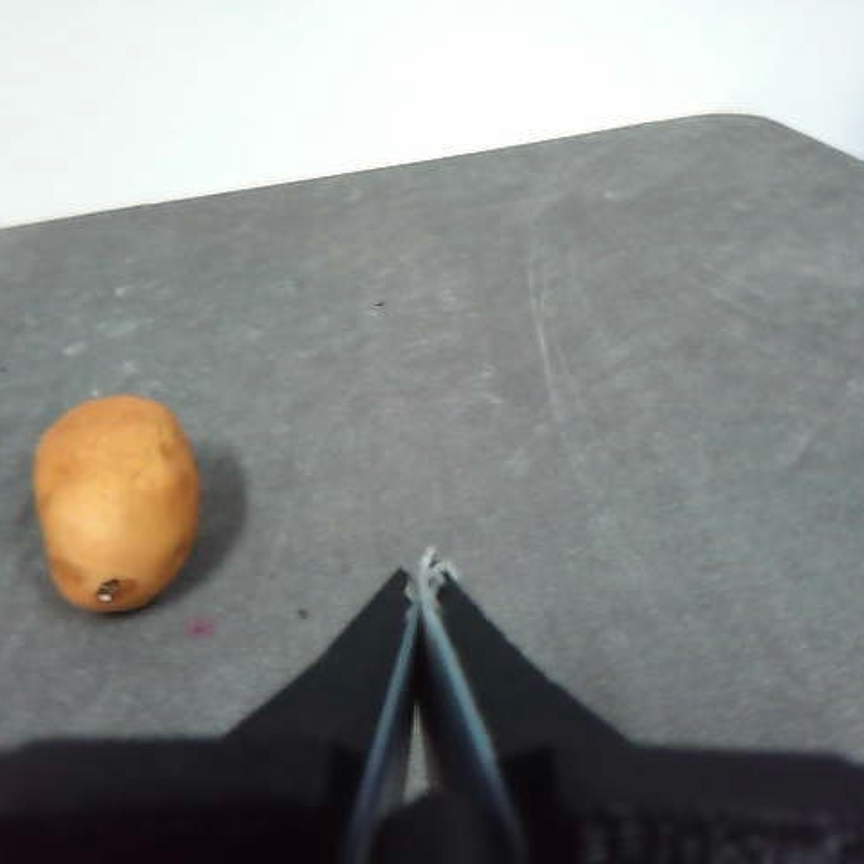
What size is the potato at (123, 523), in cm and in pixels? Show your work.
Actual size ≈ 8.4 cm
Edge pixels: (98, 398), (140, 608)
Size in the image = √((140 - 98)² + (608 - 398)²) = 214 px
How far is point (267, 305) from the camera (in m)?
0.517
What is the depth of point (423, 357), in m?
0.438
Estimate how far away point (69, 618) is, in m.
0.306
